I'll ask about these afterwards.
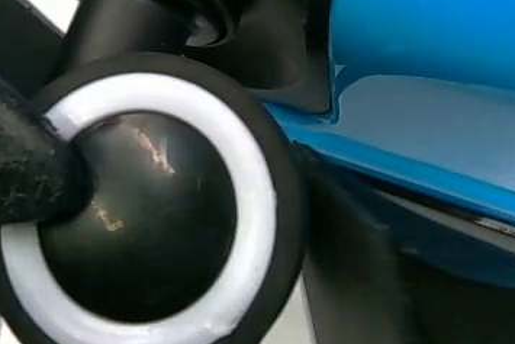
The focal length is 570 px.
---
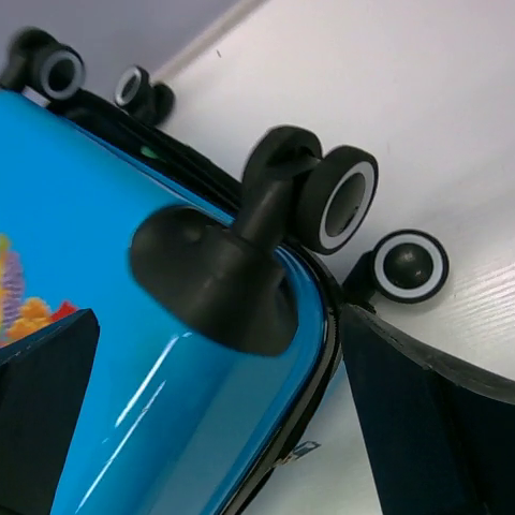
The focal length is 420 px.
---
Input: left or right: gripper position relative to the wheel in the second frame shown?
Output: left
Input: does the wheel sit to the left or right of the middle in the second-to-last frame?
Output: left
